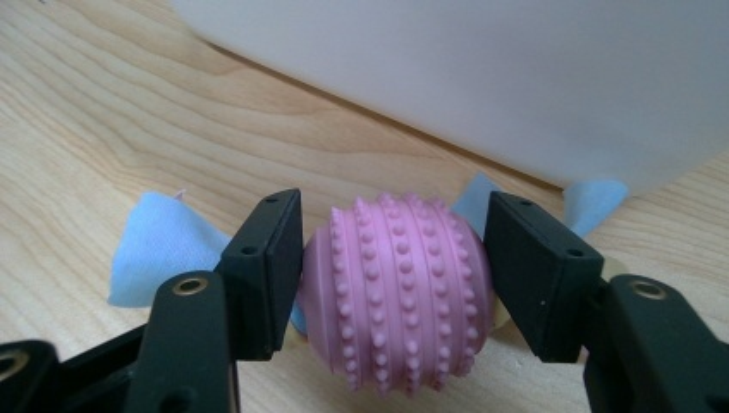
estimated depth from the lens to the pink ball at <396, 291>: 85mm
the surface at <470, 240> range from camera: 96mm
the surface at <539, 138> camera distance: 131mm
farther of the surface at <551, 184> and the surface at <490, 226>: The surface at <551, 184>
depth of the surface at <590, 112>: 112mm
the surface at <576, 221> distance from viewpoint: 135mm
